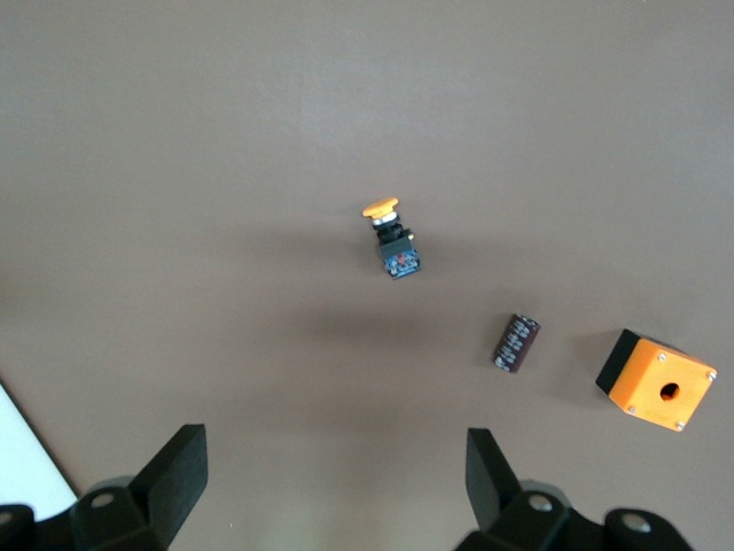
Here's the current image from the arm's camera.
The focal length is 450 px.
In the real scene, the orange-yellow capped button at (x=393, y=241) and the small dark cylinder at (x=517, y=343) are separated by 180 mm, point to point.
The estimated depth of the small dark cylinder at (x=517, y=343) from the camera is 490 mm.
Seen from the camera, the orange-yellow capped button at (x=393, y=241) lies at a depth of 461 mm.
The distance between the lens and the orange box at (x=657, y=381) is 462 mm.
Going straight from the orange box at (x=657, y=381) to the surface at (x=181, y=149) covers 555 mm.
